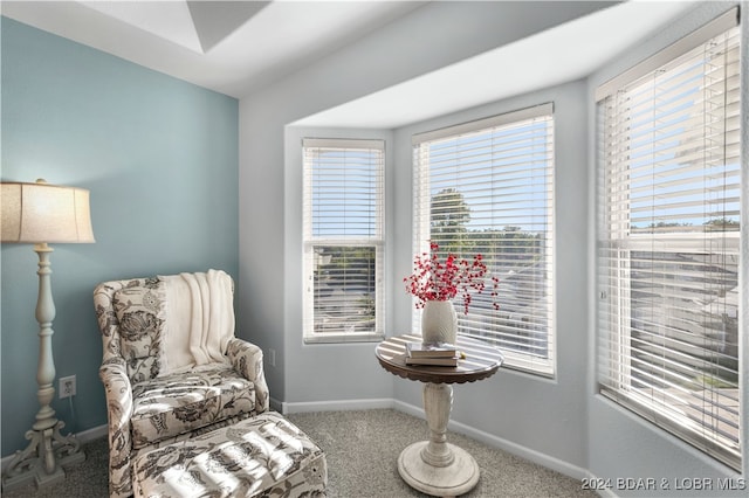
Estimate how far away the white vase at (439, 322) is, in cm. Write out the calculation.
Edges: (438, 300), (438, 344)
True size ≈ 24.2 cm
Size in the image = 344 - 300 = 44 px
Focal length ≈ 340 px
Depth = focal length · true size / size in the image = 340 · 24.2 / 44 = 187.0 cm
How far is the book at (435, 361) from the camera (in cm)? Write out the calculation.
Edges: (404, 361), (459, 361)
True size ≈ 26.6 cm
Size in the image = 459 - 404 = 55 px
Depth = focal length · true size / size in the image = 340 · 26.6 / 55 = 164.4 cm
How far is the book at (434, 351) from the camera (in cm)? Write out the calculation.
Edges: (405, 350), (457, 350)
True size ≈ 25.7 cm
Size in the image = 457 - 405 = 52 px
Depth = focal length · true size / size in the image = 340 · 25.7 / 52 = 168.0 cm
